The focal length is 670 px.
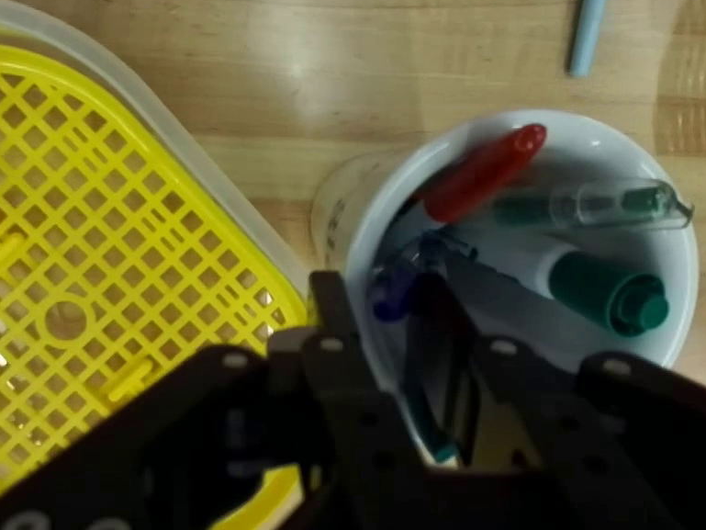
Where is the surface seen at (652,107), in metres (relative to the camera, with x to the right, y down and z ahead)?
(0.130, -0.070, 0.317)

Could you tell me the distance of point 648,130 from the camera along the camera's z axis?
31.8 cm

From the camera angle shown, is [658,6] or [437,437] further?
[658,6]

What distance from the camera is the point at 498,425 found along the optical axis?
4.52 inches

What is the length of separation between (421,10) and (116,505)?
0.251 m

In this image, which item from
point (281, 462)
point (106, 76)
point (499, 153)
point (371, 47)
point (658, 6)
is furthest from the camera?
point (658, 6)

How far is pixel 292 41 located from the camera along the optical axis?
0.277 metres

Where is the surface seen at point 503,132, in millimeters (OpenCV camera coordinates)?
(36, -32, 169)

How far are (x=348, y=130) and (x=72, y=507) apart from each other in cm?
22.7

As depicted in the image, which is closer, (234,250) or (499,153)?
(499,153)

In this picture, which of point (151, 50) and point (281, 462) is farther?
point (151, 50)

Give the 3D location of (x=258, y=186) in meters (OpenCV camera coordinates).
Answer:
(-0.041, -0.034, 0.285)

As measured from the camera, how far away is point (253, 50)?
0.274m

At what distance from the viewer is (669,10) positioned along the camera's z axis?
310 millimetres

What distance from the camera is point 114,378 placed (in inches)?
10.87

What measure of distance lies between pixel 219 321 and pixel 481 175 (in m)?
0.149

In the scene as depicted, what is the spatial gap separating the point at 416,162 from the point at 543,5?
168mm

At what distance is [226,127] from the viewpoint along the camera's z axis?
0.909 ft

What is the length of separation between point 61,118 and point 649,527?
243mm

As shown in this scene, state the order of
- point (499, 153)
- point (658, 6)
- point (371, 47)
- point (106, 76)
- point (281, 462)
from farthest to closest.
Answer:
point (658, 6) > point (371, 47) > point (106, 76) > point (499, 153) > point (281, 462)

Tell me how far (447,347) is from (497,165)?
0.048m

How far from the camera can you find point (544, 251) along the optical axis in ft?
0.614

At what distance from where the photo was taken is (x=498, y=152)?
6.46 inches
